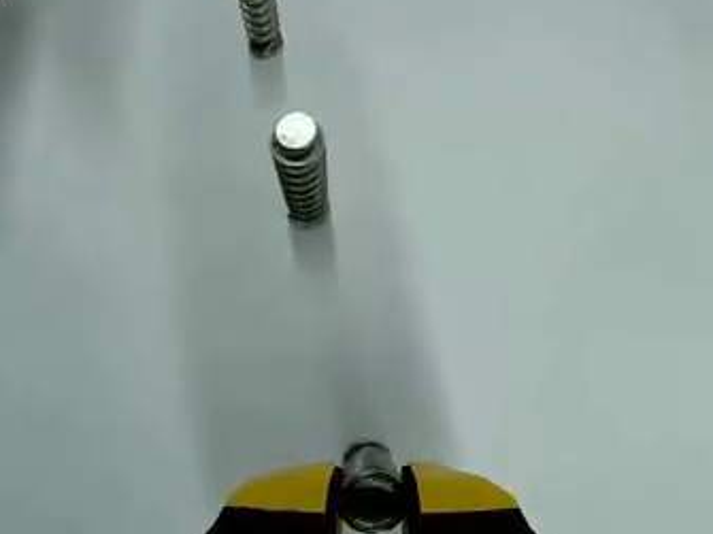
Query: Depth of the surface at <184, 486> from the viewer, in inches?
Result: approximately 5.6 inches
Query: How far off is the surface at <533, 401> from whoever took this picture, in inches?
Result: approximately 6.1 inches
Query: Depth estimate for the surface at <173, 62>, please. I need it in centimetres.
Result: approximately 19.1 centimetres
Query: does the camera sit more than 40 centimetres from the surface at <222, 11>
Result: no
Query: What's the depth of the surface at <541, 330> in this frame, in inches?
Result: approximately 6.4 inches
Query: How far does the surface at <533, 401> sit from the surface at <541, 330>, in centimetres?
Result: approximately 2.7 centimetres
